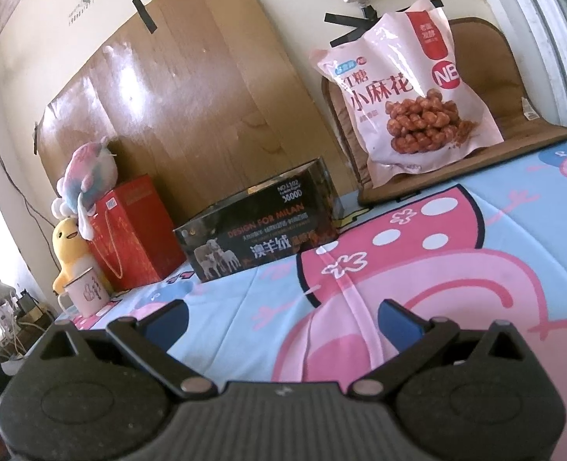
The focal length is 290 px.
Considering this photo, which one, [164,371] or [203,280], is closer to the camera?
[164,371]

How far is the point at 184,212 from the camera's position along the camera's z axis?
0.577 metres

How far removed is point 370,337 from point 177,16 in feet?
1.966

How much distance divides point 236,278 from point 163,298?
0.142 m

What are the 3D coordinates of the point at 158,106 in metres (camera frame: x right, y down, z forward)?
(-0.246, -0.245, 0.495)

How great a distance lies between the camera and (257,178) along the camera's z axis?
0.522 m

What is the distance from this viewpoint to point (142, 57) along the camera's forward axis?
461mm

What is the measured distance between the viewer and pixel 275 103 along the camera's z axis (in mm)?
450

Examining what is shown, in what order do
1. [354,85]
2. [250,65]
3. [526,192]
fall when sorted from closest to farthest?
[526,192] → [354,85] → [250,65]

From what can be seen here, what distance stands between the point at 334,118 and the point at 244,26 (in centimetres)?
22.7

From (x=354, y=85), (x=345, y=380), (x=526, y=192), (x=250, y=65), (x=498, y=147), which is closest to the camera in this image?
(x=345, y=380)

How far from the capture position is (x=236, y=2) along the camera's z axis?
0.390 metres

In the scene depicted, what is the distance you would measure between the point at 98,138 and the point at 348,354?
2.237 feet

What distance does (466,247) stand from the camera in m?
0.181

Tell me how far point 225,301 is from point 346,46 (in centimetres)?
39.0

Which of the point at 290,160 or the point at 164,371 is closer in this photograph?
the point at 164,371

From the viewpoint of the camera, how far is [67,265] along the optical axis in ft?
1.742

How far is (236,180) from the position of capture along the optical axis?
0.530 metres

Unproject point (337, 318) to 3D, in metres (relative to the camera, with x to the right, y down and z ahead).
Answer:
(0.037, 0.059, 0.187)

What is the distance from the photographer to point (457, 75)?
29.0 centimetres

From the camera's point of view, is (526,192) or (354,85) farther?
(354,85)

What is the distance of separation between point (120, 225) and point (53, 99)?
47.0cm

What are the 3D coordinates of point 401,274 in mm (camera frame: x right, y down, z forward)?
(86, 32, 196)
